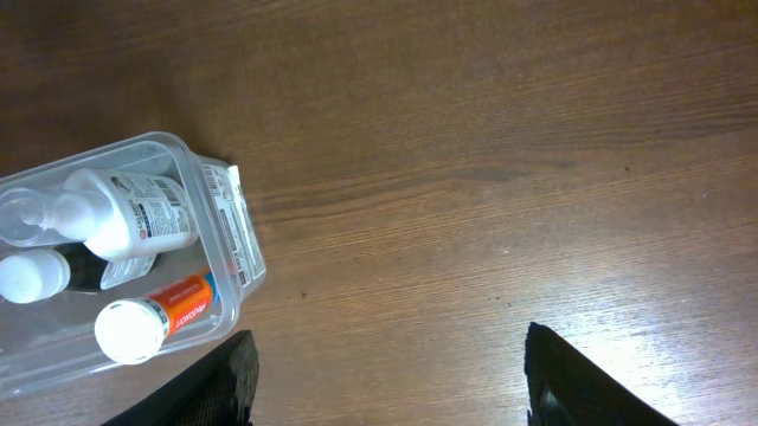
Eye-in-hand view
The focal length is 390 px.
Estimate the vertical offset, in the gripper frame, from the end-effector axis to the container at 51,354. Down 7.6 inches
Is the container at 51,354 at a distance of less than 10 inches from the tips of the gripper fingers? No
